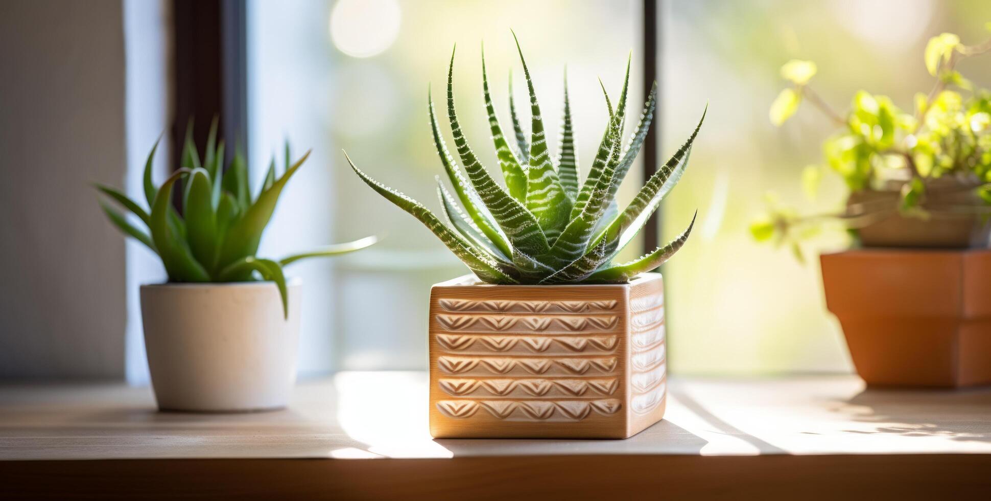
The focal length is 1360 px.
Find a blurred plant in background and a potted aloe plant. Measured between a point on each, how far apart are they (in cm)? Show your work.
Blurred plant in background: pixel (213, 218), depth: about 79.1 cm
Potted aloe plant: pixel (547, 283), depth: about 70.3 cm
Difference in the image plane: about 19.4 cm
Depth difference = 79.1 - 70.3 = 8.8 cm
Straight-line distance = sqrt(difference in the image plane^2 + depth difference^2) = sqrt(19.4^2 + 8.8^2) = 21.3 cm
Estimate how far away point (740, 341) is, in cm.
98.9
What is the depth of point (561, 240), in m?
0.689
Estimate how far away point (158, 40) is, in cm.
95.9
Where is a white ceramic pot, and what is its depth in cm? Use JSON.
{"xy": [220, 344], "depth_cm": 77.9}
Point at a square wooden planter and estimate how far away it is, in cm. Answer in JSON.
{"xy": [547, 360], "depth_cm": 68.4}
